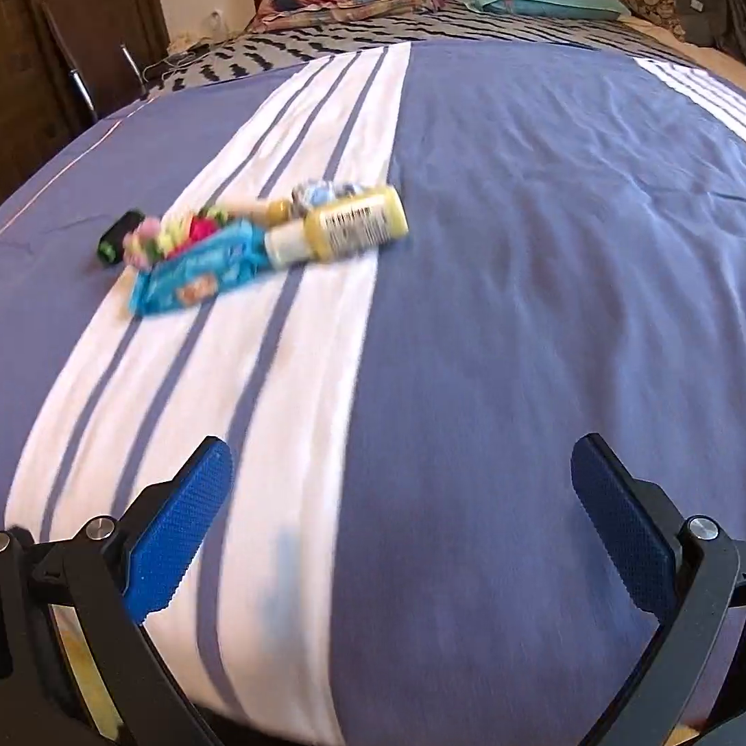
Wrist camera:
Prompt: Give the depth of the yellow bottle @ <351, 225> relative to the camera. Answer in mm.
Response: 226 mm

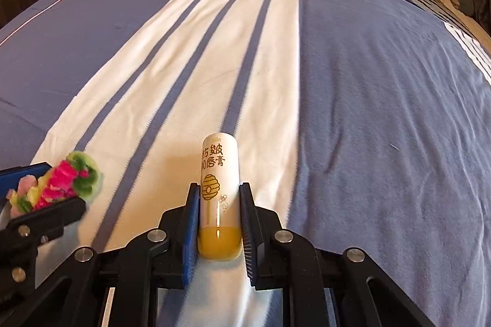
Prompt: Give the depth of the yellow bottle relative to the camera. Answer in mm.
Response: 100 mm

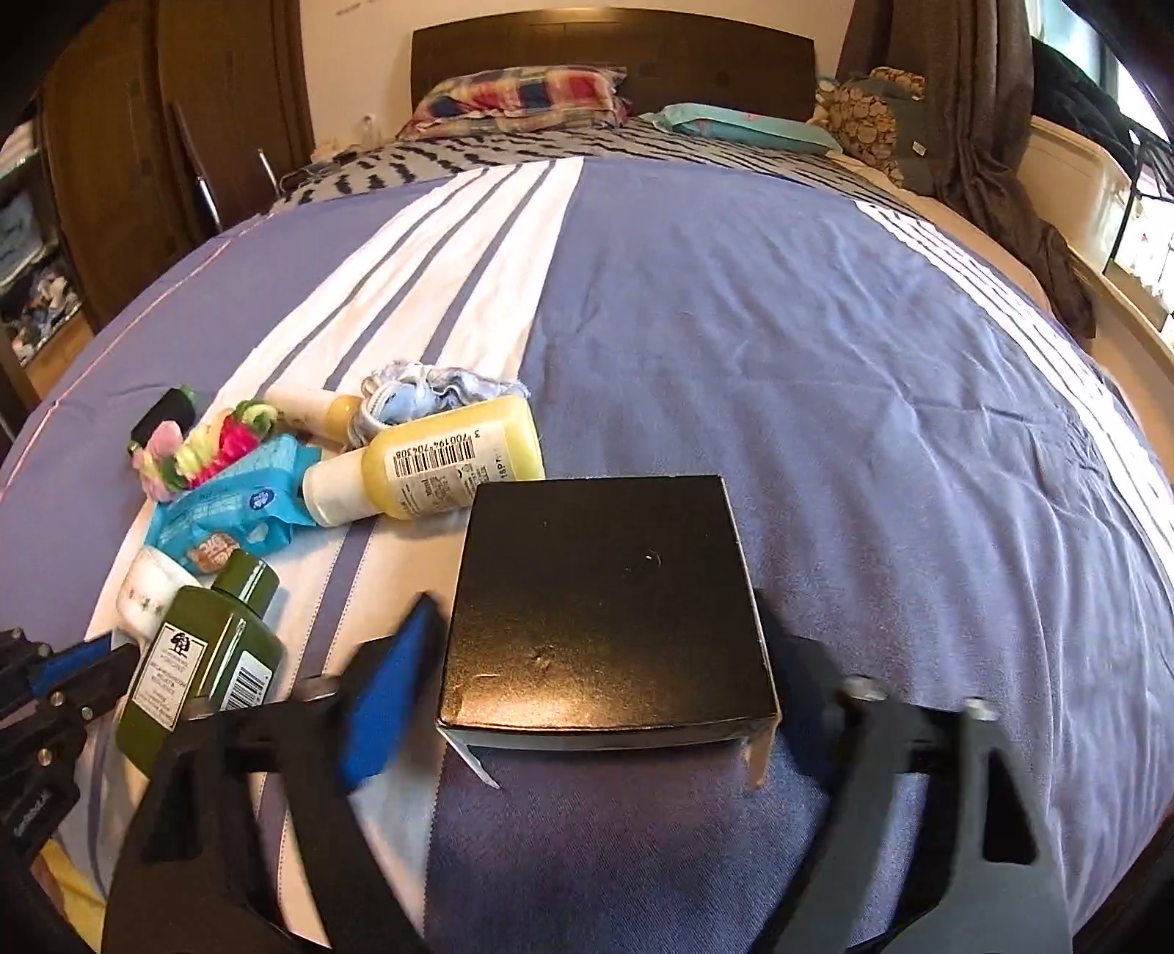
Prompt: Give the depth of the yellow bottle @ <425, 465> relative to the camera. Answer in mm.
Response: 127 mm

